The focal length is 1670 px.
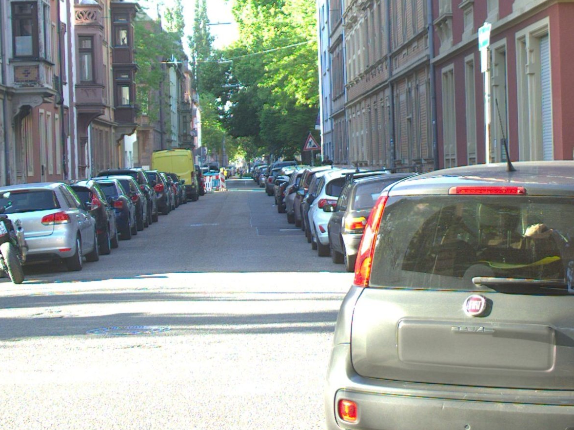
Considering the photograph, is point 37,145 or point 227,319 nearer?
point 227,319

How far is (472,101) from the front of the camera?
39.3 meters

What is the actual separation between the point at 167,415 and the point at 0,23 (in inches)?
1456

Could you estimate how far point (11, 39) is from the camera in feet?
157

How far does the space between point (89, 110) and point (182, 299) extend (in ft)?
161

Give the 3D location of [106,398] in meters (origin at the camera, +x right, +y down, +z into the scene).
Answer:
(-1.17, 1.17, 10.77)

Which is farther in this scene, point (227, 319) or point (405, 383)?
point (227, 319)

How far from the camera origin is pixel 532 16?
2956 centimetres

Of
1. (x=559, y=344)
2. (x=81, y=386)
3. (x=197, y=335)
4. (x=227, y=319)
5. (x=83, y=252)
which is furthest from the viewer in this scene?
(x=83, y=252)

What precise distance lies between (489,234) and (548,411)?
781 millimetres

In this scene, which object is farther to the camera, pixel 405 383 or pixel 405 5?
pixel 405 5

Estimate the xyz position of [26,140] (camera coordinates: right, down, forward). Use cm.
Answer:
(-772, -221, 4946)

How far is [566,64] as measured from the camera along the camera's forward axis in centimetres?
2706

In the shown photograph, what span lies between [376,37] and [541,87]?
39.4 meters

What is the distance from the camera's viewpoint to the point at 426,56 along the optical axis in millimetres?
49726

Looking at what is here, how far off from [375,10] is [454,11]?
2671 cm

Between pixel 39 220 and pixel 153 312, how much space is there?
9.11 metres

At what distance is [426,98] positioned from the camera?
5110cm

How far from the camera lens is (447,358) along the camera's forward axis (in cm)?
709

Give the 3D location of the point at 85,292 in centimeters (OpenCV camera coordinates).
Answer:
(-254, 98, 2106)

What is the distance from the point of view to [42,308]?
18710 millimetres

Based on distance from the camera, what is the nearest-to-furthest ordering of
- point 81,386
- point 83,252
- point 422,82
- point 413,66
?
point 81,386
point 83,252
point 422,82
point 413,66

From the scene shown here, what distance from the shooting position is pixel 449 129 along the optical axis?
4351cm
